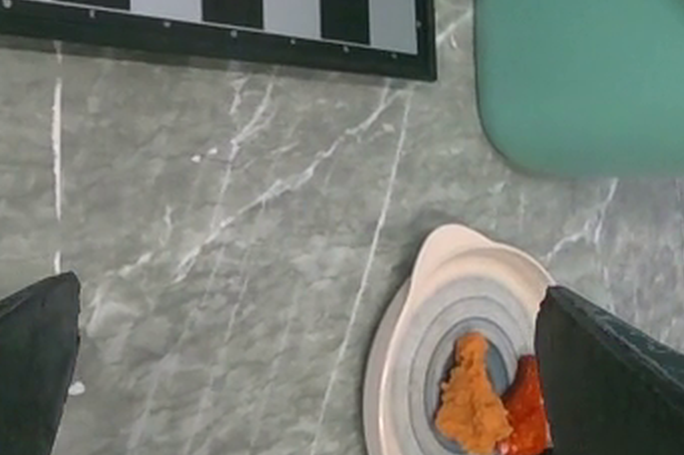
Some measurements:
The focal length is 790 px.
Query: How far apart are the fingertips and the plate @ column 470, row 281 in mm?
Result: 375 millimetres
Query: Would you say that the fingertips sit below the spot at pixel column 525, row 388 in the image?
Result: no
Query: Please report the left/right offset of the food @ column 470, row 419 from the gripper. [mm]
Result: right: 82 millimetres
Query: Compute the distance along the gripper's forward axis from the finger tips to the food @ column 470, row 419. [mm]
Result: 114 millimetres
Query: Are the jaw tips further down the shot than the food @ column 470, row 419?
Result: no
